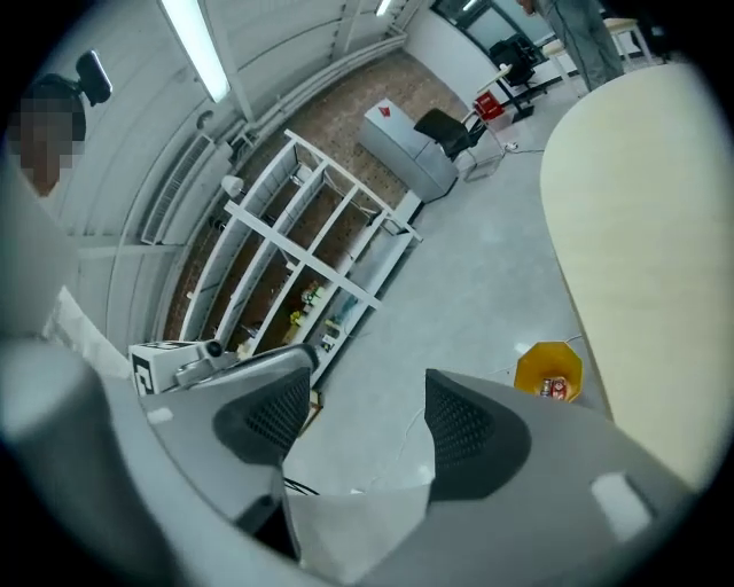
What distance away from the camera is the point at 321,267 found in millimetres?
1831

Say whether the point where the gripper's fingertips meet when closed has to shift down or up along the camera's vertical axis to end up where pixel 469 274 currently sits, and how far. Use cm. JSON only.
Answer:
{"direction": "up", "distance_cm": 14.3}

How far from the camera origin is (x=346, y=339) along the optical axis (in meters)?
2.29

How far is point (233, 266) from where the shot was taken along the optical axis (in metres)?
2.01

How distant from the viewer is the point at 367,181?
2.42 m

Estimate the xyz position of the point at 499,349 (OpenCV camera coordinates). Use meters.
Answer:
(0.693, 0.330, 0.758)

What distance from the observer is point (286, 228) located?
2029 millimetres

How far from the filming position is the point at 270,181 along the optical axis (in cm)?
166.5

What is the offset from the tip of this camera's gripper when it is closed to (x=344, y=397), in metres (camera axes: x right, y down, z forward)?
(-0.229, 1.087, 1.497)

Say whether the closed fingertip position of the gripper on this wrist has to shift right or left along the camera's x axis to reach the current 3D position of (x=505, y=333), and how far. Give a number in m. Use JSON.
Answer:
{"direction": "right", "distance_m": 0.746}

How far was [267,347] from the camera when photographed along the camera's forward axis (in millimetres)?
2349

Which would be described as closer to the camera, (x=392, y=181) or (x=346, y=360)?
(x=346, y=360)

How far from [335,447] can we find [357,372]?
2.521 ft

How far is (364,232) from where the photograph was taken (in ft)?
6.92

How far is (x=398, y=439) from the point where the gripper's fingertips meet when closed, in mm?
1230

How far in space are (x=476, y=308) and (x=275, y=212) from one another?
2.49 meters

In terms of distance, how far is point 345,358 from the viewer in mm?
2043

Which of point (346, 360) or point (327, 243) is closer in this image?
point (346, 360)

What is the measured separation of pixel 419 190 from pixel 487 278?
2036 mm

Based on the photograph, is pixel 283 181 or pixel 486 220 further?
pixel 283 181

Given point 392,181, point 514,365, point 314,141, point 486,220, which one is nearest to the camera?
point 514,365

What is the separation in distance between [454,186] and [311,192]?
2.02 m

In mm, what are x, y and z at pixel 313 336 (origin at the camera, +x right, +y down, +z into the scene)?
(-836, 777, 2575)

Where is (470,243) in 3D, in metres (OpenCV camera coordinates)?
(0.897, -0.373, 1.364)

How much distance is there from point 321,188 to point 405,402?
262.1cm

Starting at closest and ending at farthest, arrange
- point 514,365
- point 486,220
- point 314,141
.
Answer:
1. point 514,365
2. point 486,220
3. point 314,141

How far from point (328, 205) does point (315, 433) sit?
114.18 inches
